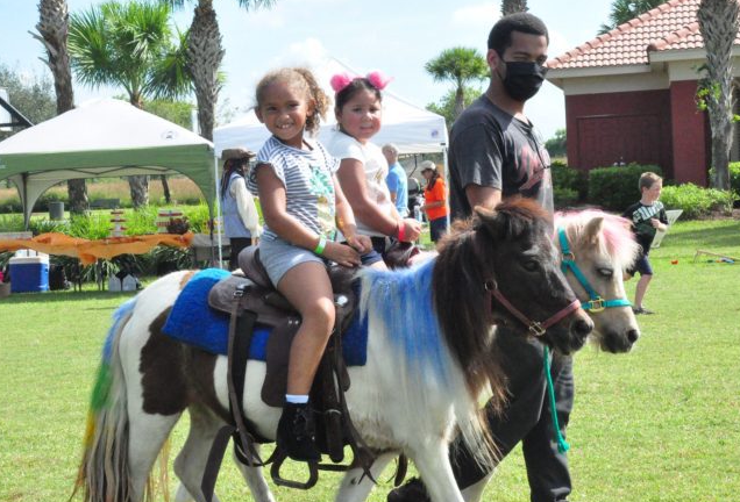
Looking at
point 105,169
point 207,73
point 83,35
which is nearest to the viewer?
point 105,169

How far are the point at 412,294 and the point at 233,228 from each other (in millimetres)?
8820

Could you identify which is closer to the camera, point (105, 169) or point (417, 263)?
point (417, 263)

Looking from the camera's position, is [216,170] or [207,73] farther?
[207,73]

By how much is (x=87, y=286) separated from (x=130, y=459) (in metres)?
17.0

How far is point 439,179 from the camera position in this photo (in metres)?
19.0

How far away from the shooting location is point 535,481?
4586mm

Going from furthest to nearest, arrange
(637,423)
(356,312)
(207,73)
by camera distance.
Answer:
1. (207,73)
2. (637,423)
3. (356,312)

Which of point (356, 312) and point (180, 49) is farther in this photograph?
point (180, 49)

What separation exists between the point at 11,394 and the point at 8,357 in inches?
100

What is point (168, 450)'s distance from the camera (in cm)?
508

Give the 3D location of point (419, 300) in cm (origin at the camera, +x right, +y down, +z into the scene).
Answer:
(20, 20, 413)

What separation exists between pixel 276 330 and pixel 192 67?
84.0 ft

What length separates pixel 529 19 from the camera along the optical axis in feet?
14.8

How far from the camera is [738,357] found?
29.8 feet

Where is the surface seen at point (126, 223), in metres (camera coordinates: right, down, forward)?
(-5.03, -0.57, 20.59)

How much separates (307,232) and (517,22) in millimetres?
1359

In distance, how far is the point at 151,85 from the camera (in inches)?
1497

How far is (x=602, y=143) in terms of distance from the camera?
32.4 meters

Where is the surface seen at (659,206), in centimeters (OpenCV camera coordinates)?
(355, -55, 1225)

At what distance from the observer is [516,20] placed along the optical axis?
449 centimetres

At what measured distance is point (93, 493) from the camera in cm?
467

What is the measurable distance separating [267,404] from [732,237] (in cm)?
1927
